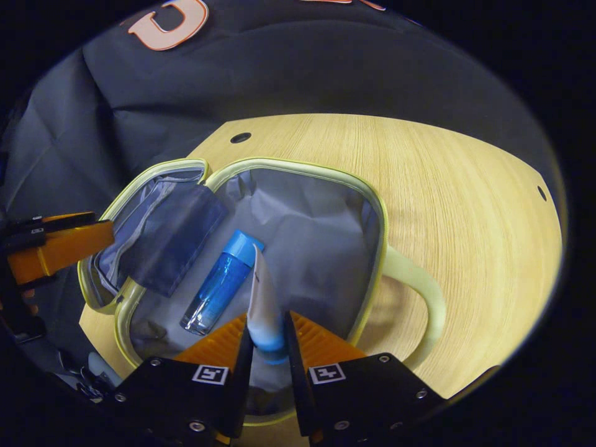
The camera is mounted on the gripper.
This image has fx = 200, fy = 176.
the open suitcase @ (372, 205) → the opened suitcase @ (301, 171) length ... 0.10 m
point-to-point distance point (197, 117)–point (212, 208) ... 0.48 m
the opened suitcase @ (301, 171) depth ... 0.24 m
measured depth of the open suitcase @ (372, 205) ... 0.20 m
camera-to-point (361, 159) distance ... 0.33 m
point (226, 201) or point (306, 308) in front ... Point (306, 308)
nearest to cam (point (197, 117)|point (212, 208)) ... Point (212, 208)
